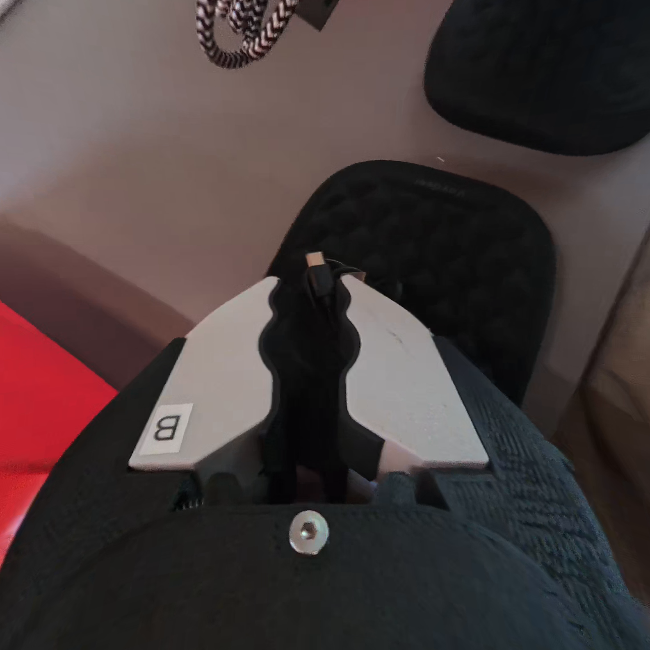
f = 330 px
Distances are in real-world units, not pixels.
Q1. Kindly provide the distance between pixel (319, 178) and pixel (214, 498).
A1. 18.0 cm.

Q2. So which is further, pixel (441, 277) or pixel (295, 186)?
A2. Pixel (295, 186).

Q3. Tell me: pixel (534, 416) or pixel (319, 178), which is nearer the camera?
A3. Pixel (534, 416).

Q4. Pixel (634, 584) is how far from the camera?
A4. 15.4 cm.

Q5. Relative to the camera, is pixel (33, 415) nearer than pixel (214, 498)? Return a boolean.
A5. False

